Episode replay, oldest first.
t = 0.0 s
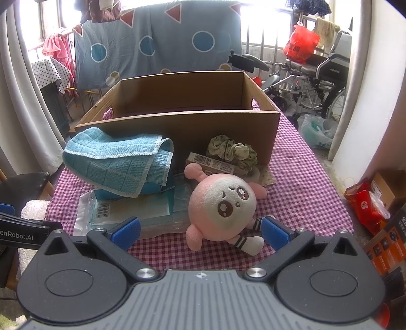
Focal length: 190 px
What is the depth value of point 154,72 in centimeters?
162.5
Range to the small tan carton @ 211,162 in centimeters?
28.2
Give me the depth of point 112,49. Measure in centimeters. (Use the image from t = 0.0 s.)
141.7
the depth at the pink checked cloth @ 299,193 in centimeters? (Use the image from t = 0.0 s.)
31.0
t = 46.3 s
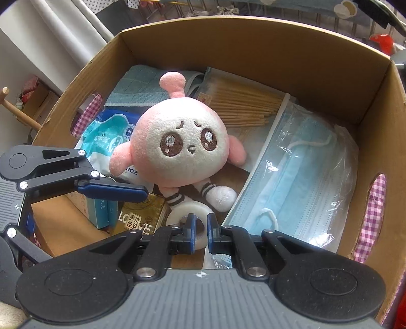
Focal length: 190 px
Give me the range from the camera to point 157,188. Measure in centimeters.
20.7
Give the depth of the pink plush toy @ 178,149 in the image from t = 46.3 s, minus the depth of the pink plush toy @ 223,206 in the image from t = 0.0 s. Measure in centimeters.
-6.4
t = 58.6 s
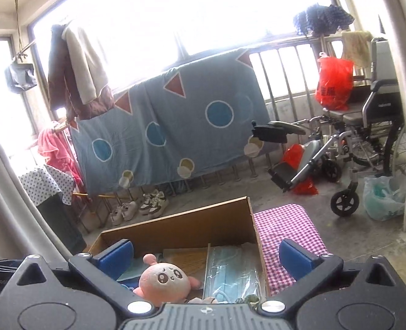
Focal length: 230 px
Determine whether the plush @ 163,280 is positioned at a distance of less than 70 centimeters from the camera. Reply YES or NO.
YES.
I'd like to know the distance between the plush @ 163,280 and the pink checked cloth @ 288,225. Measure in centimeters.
31.2
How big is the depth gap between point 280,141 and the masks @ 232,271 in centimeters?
87.7
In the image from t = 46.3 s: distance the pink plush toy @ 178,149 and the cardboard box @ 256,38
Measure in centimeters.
14.5
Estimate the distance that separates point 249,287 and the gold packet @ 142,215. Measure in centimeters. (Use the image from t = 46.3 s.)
15.9
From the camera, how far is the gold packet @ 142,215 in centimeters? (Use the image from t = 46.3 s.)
18.8
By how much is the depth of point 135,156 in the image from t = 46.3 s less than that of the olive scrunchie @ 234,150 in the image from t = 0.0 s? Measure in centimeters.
10.3
